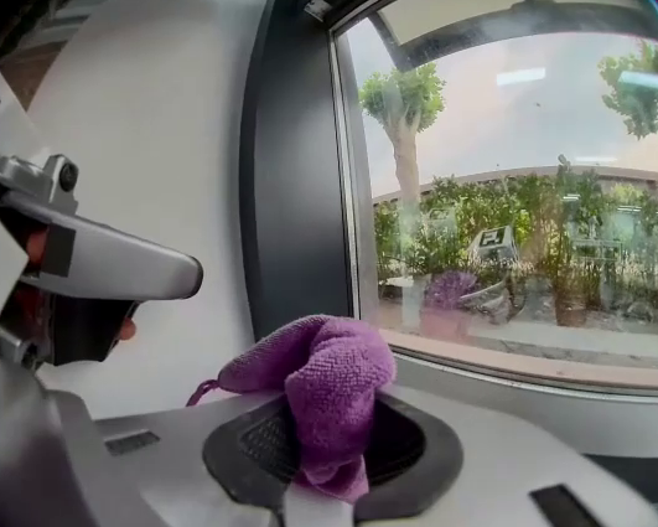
Operator: Is it the case that pixel (184, 228) is closer to the camera than pixel (244, 347)? Write 1 for yes and 0 for no.
Robot: 1
Operator: What's the range from the camera to pixel (291, 222)? Report lengths in mm. A rough figure will do.
Robot: The depth is 186 mm.
Operator: Order pixel (317, 247) and pixel (343, 158) by distance to the camera: which is closest?
Robot: Pixel (317, 247) is closest.
Operator: What is the depth value of pixel (250, 257)? Report lengths in mm. A rough figure will do.
Robot: Roughly 168 mm.
Operator: Depth to pixel (506, 313), please. Report lengths in mm. A rough figure will do.
Robot: Close to 132 mm.
